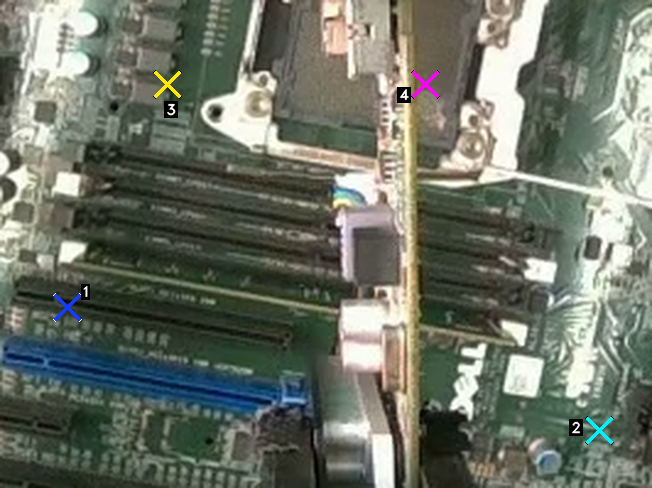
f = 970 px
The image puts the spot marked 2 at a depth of 0.328 m.
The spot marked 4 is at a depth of 0.306 m.
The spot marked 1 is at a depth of 0.312 m.
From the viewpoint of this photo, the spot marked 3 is 0.304 m away.
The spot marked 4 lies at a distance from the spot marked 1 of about 0.135 m.
